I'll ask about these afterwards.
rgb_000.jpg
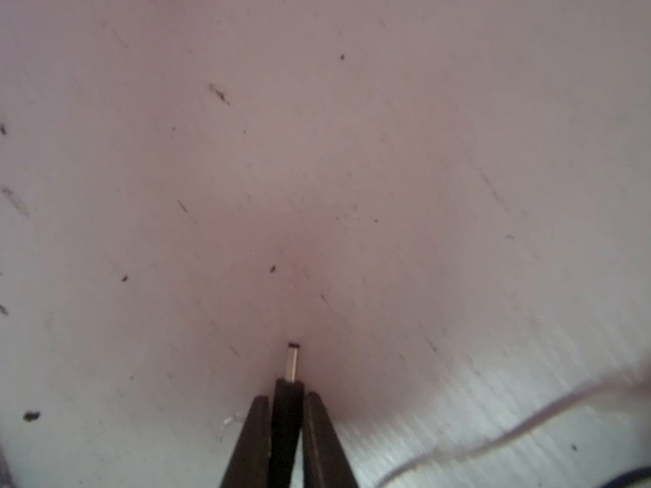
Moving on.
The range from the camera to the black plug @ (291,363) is 10 centimeters.
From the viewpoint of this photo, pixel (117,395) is 10 centimeters away.
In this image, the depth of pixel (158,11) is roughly 9 centimeters.
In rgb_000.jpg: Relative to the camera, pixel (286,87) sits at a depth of 9 centimeters.
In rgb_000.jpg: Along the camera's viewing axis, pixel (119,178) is 9 centimeters out.
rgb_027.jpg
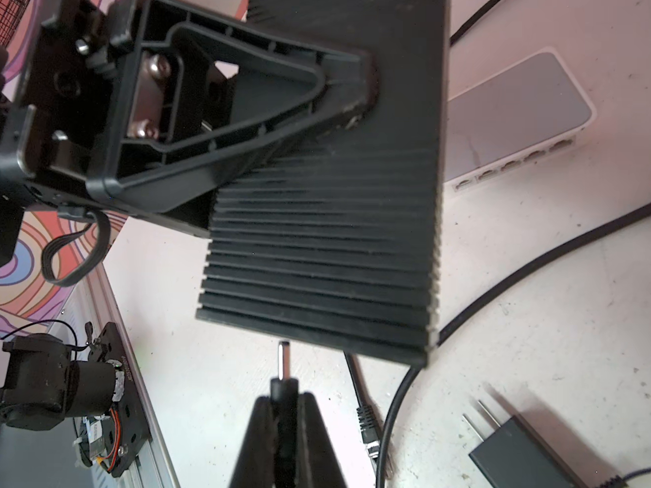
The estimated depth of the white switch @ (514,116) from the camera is 25 centimeters.
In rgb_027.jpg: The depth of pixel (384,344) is 8 centimeters.
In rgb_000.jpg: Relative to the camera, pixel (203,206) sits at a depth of 9 centimeters.
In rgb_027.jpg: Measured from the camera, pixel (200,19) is 10 centimeters away.
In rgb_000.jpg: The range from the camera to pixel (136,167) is 9 centimeters.
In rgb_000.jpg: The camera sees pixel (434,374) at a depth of 10 centimeters.
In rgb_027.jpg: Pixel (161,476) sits 36 centimeters from the camera.
